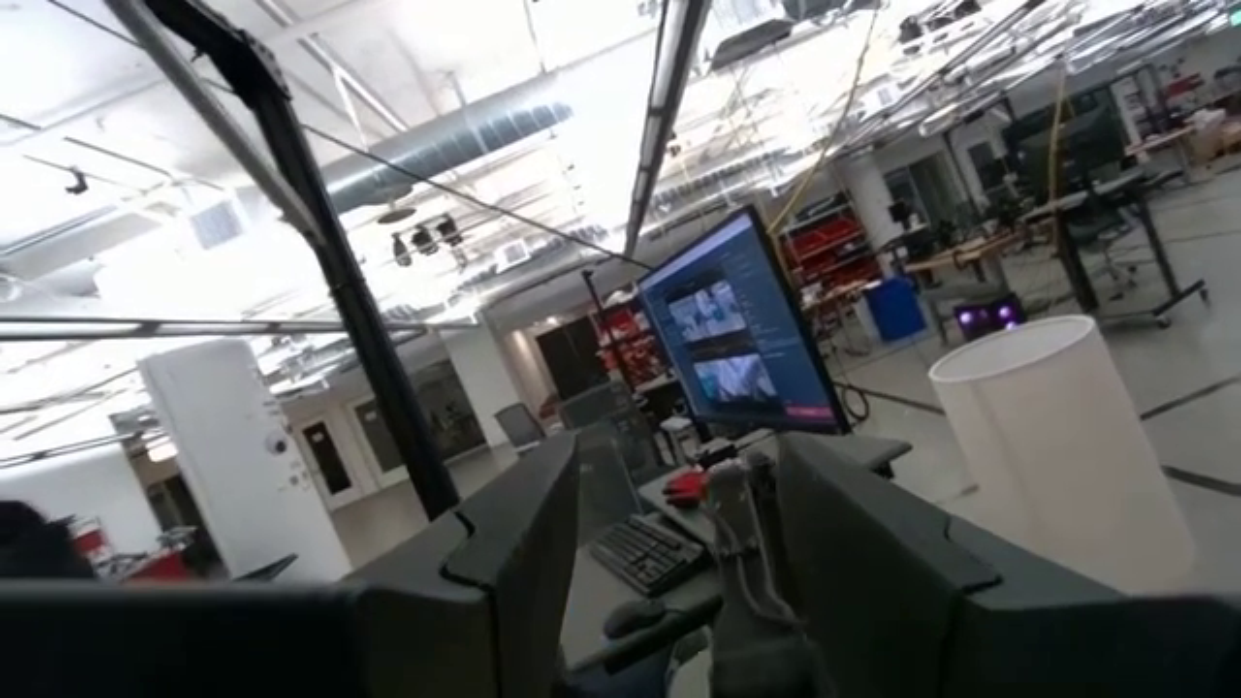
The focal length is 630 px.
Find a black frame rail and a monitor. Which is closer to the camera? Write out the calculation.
Black frame rail: at (243, 59), depth ~ 67.4 cm
Monitor: at (718, 297), depth ~ 128.2 cm
Depths: 67.4 < 128.2
Closer to the camera: black frame rail
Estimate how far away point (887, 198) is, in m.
5.71
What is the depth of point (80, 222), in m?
3.48
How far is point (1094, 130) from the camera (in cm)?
427.7
